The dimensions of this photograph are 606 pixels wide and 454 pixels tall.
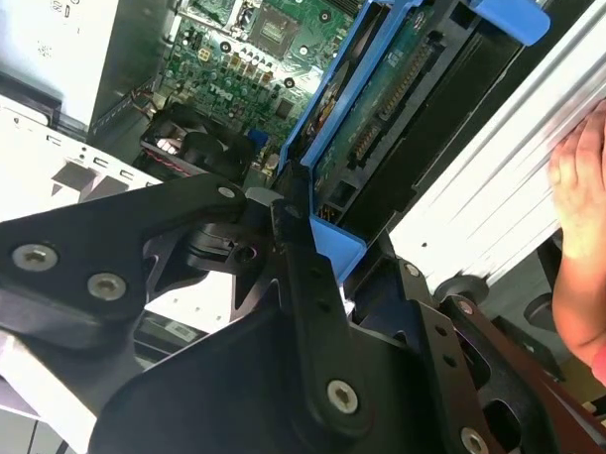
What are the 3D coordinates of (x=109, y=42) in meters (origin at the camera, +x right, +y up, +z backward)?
(-0.137, 0.132, -0.277)

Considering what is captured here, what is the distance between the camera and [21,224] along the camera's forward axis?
0.225 ft

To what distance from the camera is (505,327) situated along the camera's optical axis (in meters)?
1.81

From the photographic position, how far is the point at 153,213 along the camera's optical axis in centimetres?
8.7

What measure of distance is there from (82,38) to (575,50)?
1.509 ft

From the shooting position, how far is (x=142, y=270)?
7.3 centimetres

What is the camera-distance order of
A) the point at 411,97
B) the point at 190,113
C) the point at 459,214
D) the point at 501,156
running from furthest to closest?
the point at 459,214
the point at 501,156
the point at 190,113
the point at 411,97

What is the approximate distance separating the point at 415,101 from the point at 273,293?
67 mm

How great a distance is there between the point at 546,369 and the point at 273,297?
2.25 m

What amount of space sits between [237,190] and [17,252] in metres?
0.06

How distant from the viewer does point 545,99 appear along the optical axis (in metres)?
0.43

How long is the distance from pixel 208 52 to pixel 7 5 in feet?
0.58

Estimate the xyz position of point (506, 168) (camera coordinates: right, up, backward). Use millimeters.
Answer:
(255, 74, -488)

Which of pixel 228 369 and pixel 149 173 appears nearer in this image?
pixel 228 369

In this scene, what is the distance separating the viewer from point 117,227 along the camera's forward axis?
0.259 feet

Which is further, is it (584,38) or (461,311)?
(584,38)

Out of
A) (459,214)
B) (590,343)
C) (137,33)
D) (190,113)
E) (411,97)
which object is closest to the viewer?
(411,97)

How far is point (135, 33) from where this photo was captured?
0.31 metres

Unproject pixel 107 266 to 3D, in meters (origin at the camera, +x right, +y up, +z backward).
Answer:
(-0.035, -0.007, -0.070)

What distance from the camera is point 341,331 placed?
7.6 cm

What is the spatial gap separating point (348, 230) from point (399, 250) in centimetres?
46.5

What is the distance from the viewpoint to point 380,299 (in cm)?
12.0

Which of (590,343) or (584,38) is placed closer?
(584,38)
